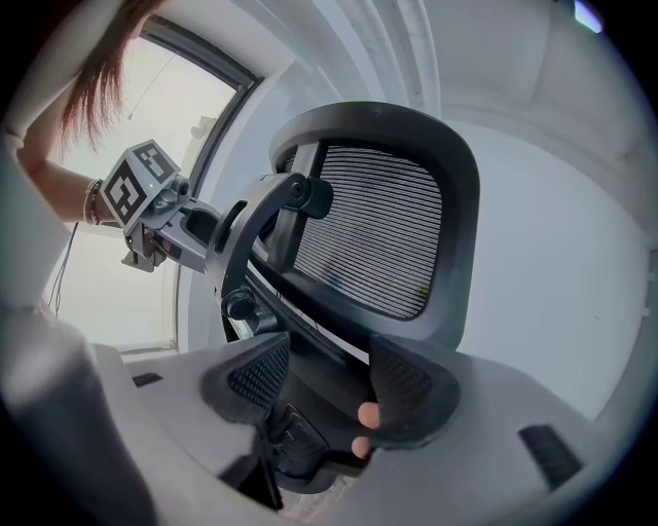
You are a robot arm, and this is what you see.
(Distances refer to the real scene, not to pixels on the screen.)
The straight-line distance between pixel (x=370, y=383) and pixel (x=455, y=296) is 0.078 m.
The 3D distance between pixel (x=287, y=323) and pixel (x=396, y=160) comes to 0.137 m.
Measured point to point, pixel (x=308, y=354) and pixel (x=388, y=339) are 0.052 m apart.
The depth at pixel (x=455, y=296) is 0.085 m.
